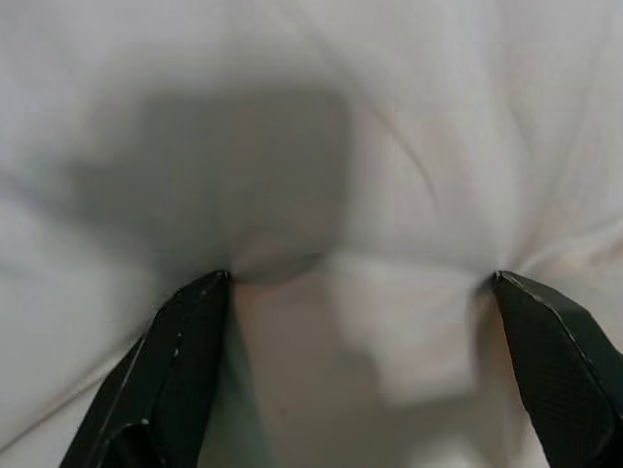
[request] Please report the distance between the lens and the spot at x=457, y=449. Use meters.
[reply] I'd say 0.105 meters.
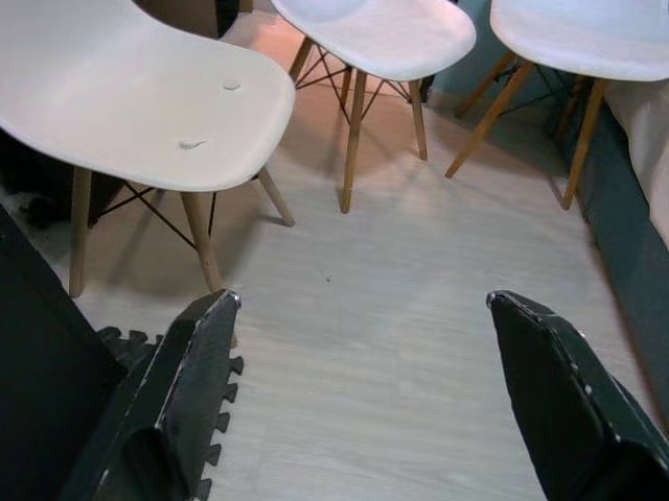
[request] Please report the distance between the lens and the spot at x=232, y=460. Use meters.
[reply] I'd say 0.738 meters.
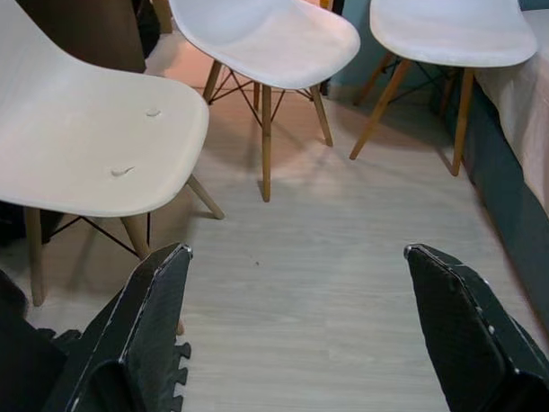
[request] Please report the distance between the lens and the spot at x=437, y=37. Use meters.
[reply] I'd say 0.946 meters.
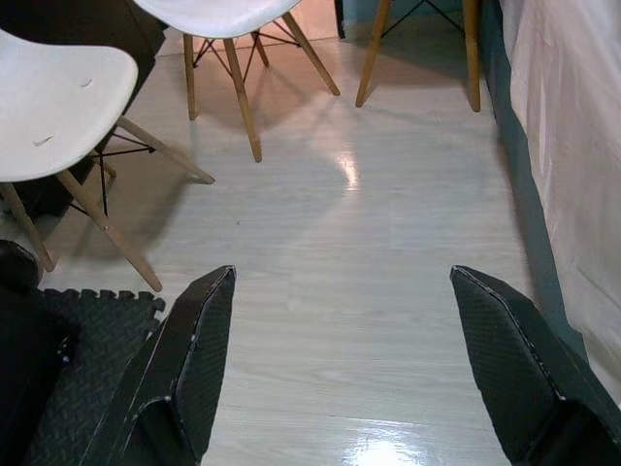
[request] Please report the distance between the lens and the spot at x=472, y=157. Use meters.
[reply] I'd say 1.007 meters.
